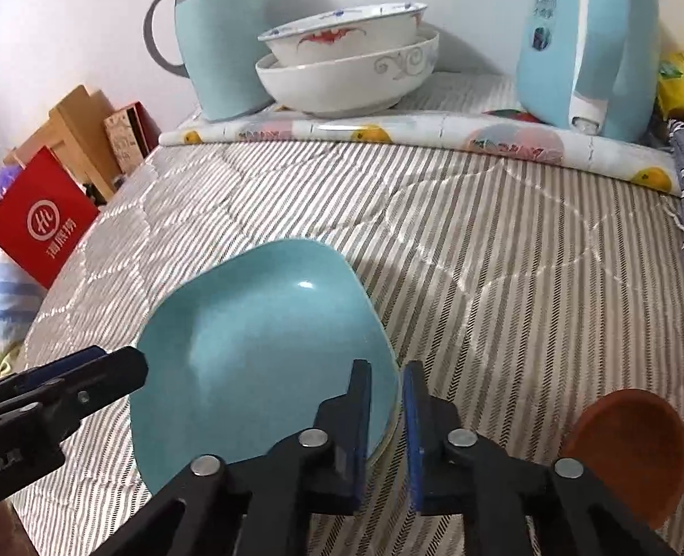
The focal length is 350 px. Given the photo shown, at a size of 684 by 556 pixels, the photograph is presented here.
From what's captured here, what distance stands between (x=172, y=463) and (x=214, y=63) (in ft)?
1.367

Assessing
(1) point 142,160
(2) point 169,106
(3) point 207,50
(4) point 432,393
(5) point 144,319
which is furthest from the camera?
(1) point 142,160

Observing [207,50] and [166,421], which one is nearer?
[166,421]

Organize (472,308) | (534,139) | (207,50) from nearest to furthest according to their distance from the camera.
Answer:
(472,308) → (534,139) → (207,50)

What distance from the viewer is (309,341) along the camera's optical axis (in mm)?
183

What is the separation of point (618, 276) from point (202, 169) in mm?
405

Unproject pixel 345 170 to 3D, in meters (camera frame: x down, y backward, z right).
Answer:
(-0.092, -0.288, 0.002)

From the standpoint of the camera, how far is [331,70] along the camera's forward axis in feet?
0.828

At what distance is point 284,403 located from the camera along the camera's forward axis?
171 millimetres

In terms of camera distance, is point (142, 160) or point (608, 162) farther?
point (142, 160)

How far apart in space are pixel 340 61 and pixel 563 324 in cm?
25.3

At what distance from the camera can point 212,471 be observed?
0.064 m

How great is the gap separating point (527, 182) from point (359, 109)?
16.4cm

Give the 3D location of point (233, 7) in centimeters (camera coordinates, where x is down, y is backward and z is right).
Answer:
(-32.1, -30.7, -14.3)

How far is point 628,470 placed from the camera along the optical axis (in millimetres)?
102

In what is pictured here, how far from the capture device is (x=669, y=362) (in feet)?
0.418

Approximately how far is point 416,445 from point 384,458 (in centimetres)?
9.1

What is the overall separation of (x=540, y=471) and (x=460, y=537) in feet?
0.315

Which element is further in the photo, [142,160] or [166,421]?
[142,160]

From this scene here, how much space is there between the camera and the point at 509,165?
0.245m

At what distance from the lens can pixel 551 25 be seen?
0.610 feet

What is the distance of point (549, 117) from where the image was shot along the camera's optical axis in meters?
0.244

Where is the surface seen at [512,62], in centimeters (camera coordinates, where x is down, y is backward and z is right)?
(-27.2, -33.3, 20.2)
